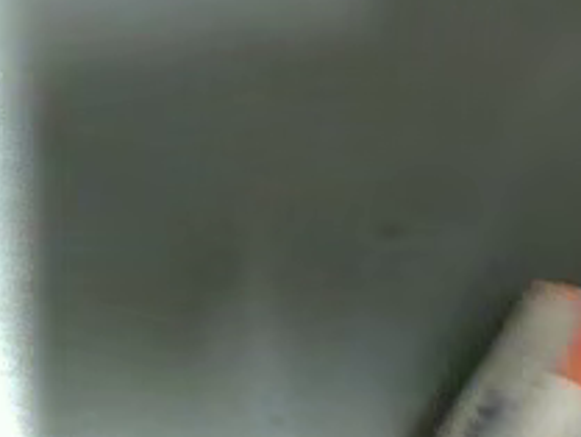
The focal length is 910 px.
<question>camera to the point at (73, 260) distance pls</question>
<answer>The camera is 135 millimeters from the point at (73, 260).</answer>
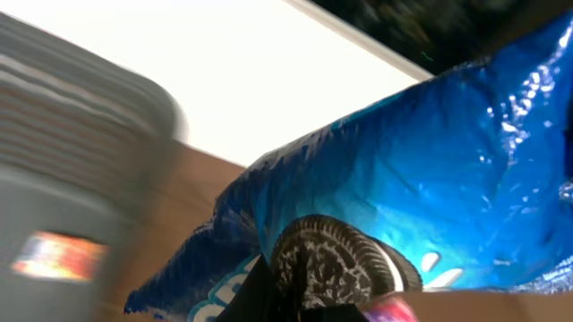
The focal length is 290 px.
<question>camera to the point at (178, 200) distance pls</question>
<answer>The camera is 570 millimeters from the point at (178, 200).</answer>
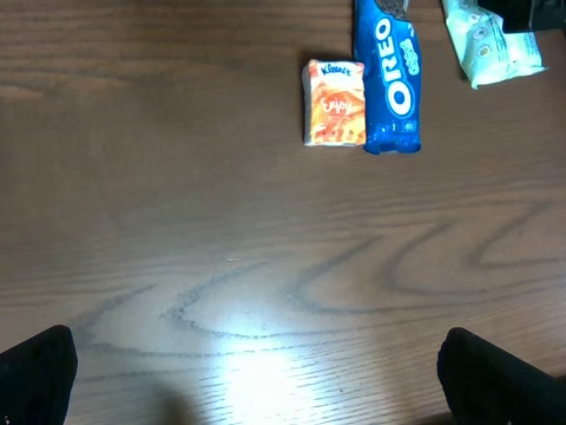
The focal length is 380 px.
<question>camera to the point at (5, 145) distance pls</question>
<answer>The camera is 310 millimeters from the point at (5, 145).</answer>
